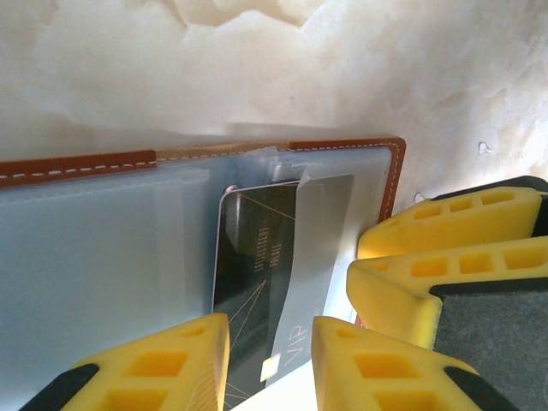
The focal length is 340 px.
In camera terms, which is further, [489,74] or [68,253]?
[489,74]

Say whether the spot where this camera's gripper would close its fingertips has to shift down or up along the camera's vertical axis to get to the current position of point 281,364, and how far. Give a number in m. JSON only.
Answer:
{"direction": "down", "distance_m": 0.033}

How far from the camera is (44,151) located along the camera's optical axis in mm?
75

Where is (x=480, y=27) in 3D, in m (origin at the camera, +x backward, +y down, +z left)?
(-0.141, -0.077, -0.090)

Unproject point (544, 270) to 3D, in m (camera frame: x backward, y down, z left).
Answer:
(-0.078, 0.015, -0.065)

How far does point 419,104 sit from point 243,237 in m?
0.094

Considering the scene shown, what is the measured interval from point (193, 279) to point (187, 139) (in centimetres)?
4.3

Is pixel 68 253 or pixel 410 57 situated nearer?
pixel 68 253

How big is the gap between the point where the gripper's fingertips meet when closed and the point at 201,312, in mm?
28

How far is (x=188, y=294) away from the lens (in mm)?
105

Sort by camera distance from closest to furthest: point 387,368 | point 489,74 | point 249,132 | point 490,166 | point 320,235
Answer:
point 387,368
point 249,132
point 320,235
point 489,74
point 490,166

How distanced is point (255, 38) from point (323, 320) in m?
0.077

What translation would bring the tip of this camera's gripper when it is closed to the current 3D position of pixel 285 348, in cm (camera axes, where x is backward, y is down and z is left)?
(-4.8, 2.5, -0.6)

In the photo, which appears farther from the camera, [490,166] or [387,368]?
[490,166]

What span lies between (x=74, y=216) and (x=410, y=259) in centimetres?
9.5

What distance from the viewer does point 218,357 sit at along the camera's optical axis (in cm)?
7.8

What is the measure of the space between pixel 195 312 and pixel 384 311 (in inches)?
2.33

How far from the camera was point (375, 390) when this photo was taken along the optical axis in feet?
0.187

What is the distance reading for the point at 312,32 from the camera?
3.93 inches

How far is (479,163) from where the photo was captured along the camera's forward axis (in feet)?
0.599

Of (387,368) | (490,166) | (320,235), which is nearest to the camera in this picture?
(387,368)

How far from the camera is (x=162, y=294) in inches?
3.93

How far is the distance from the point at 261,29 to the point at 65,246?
76 mm

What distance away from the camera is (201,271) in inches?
4.11

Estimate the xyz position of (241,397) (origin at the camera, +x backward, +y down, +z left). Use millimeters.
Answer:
(-137, 78, 11)

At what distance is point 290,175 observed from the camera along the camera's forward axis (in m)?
0.106

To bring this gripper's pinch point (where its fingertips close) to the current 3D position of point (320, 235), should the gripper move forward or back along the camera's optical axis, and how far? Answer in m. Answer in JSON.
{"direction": "forward", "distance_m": 0.031}
